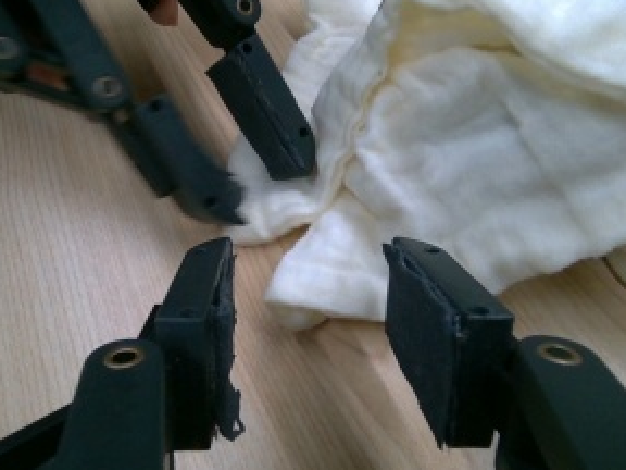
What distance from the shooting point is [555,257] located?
117mm

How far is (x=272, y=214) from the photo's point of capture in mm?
141

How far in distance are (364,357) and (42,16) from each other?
0.360ft

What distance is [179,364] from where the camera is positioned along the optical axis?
0.066 m

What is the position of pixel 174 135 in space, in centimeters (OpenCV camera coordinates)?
(-3.5, -2.5, 11.7)

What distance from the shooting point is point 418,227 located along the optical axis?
11.8 centimetres

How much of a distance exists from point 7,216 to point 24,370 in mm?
57

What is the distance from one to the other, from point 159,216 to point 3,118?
0.088 m

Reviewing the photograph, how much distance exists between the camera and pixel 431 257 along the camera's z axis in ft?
0.287

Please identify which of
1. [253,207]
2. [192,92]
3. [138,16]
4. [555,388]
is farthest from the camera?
[138,16]

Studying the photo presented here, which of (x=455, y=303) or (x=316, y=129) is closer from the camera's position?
(x=455, y=303)

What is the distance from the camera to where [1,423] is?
4.61 inches

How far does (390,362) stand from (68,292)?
9.5 centimetres

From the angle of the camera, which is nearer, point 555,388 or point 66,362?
point 555,388

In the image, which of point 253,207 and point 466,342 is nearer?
point 466,342

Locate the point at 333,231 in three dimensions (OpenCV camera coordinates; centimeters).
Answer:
(0.5, -0.1, 12.8)

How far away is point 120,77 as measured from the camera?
10.6cm

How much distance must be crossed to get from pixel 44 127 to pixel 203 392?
0.151 meters

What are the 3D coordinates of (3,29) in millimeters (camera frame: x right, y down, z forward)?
(-69, -46, 100)

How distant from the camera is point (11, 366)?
12.5 centimetres

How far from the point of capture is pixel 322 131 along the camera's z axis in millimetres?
140

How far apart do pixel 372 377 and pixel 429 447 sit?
20 mm

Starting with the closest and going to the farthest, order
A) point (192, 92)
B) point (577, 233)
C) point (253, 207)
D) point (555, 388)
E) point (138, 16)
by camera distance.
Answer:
point (555, 388) → point (577, 233) → point (253, 207) → point (192, 92) → point (138, 16)
